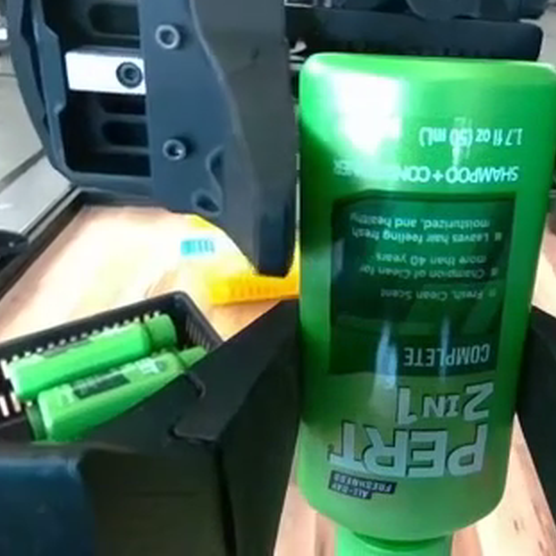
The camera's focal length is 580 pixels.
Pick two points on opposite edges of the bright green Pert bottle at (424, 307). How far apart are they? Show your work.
Physical span ≈ 3.5 cm
Endpoints: (300, 302), (529, 313)
Span in the image = √((529 - 300)² + (313 - 302)²) = 229 px
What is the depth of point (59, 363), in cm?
34.3
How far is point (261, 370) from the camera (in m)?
0.08
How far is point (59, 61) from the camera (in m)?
0.13
